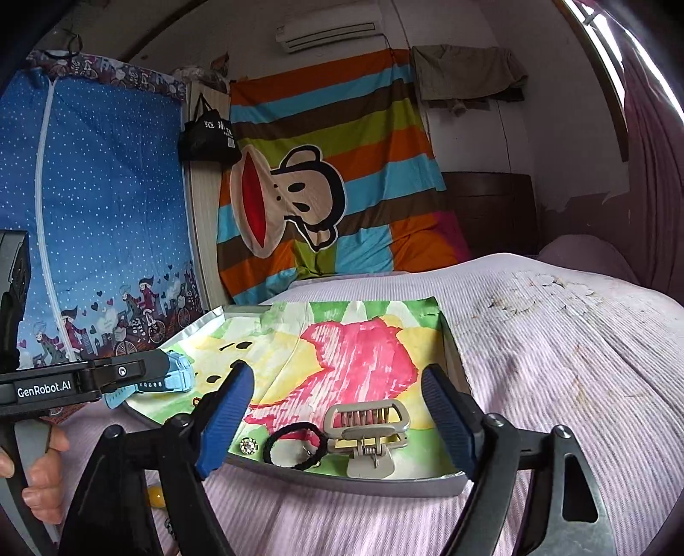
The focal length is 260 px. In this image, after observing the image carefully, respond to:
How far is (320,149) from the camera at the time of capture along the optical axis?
1398 millimetres

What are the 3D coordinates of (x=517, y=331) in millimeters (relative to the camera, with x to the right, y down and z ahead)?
(210, 39, 255)

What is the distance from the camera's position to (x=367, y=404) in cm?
18.9

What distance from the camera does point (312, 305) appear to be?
1.226 ft

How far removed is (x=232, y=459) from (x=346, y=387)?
13.5 centimetres

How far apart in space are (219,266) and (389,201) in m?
0.984

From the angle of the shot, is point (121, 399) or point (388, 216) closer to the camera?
point (121, 399)

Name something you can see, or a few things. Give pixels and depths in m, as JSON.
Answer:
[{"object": "bedspread", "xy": [556, 342], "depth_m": 0.212}]

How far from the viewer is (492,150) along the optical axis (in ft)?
4.076

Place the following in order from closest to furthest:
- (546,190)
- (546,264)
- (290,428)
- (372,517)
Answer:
1. (372,517)
2. (290,428)
3. (546,264)
4. (546,190)

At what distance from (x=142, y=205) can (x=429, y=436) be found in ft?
3.706

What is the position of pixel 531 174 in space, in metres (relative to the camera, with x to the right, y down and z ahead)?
(1.236, -0.788, 1.202)

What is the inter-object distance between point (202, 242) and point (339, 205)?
2.520 feet

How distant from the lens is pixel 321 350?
1.049ft

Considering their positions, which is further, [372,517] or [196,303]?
[196,303]

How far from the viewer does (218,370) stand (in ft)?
0.953

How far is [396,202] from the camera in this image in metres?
1.295

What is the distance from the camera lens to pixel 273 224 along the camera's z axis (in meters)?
1.292
